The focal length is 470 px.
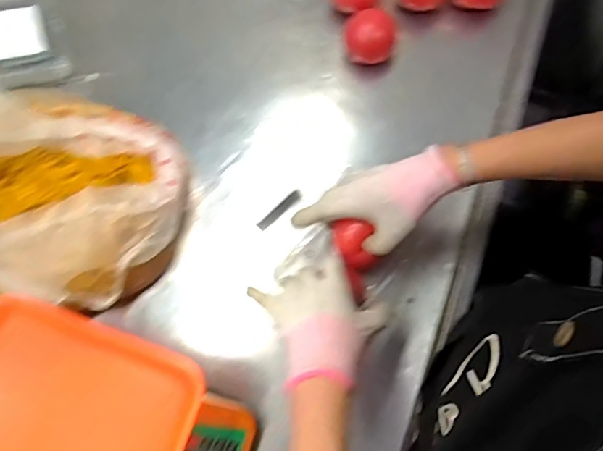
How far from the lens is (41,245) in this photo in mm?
509

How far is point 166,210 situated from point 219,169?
0.362 ft

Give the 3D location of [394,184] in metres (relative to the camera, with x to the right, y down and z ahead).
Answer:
(0.090, -0.039, 0.449)

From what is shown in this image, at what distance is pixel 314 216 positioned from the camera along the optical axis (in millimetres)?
491

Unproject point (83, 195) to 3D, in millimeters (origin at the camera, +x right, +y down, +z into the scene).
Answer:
(-244, -34, 525)

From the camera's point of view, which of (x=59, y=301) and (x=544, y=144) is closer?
(x=544, y=144)

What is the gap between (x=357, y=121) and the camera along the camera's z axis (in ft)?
2.040

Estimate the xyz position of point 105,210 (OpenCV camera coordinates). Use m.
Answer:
(-0.214, -0.017, 0.511)

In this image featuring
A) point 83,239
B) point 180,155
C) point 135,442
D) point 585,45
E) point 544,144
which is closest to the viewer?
point 544,144

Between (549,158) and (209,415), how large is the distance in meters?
0.415

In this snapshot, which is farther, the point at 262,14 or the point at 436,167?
the point at 262,14

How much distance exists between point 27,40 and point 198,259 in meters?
0.385

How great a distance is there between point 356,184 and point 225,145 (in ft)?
0.736

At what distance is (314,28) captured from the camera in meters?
0.657

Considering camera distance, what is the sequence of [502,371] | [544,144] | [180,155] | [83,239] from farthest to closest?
1. [180,155]
2. [83,239]
3. [544,144]
4. [502,371]

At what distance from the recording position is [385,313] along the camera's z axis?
0.465 meters

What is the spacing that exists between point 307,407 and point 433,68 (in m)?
0.478

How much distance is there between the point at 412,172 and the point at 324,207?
3.86 inches

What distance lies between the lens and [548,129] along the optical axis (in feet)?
1.403

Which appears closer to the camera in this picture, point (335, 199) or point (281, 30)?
point (335, 199)

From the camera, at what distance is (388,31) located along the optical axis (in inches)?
24.25

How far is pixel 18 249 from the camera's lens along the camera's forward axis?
19.89 inches

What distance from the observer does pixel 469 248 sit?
54.3 cm
